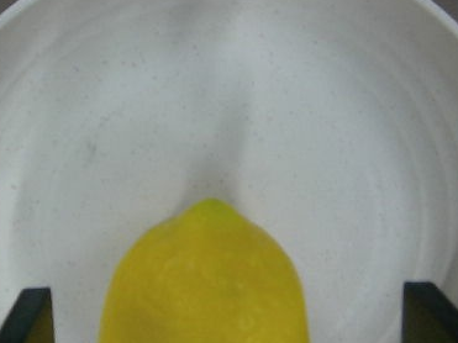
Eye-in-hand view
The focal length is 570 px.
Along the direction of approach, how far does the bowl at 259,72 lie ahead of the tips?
About 3.5 centimetres.
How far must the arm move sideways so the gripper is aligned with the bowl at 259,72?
Right 1.4 centimetres.
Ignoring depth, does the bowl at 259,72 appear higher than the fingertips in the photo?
Yes.
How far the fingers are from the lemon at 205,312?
About 1.8 centimetres.
